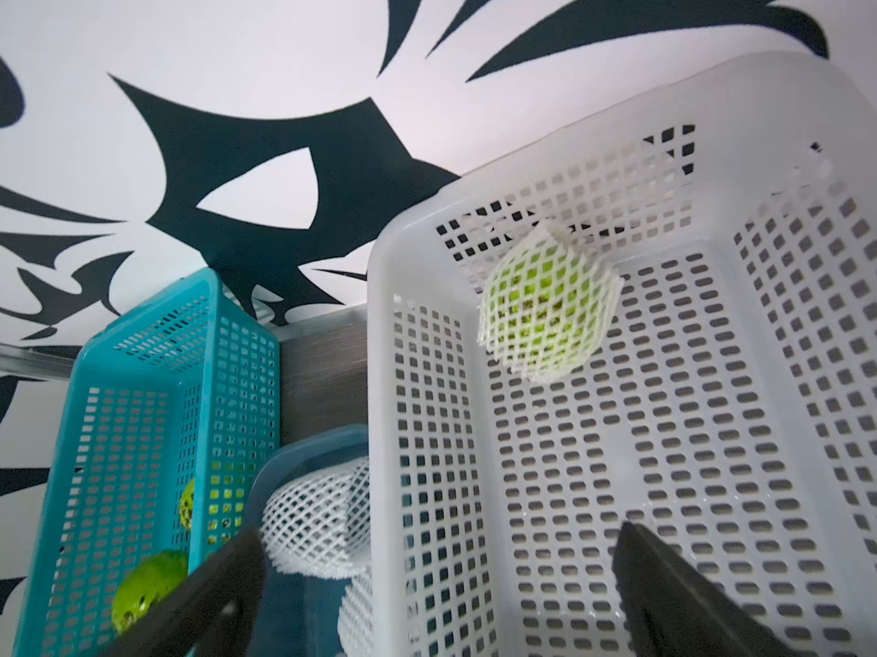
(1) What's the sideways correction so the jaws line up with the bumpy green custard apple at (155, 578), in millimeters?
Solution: Around 274 millimeters to the left.
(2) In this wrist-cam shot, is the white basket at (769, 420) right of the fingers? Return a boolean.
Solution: true
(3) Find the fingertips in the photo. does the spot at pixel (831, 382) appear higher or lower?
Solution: The spot at pixel (831, 382) is higher in the photo.
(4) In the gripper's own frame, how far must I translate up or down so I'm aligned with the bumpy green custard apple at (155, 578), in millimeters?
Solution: The gripper should go 257 millimeters down.
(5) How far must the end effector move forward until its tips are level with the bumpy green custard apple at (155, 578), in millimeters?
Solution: The bumpy green custard apple at (155, 578): 145 millimeters.
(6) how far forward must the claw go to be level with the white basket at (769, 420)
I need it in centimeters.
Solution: Close to 11.4 centimeters.
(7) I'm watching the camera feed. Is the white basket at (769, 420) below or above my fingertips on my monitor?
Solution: In the frame, the white basket at (769, 420) is above the fingertips.
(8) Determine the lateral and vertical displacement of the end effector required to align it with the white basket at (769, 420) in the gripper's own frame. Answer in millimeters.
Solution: Go 191 millimeters to the right and 55 millimeters down.
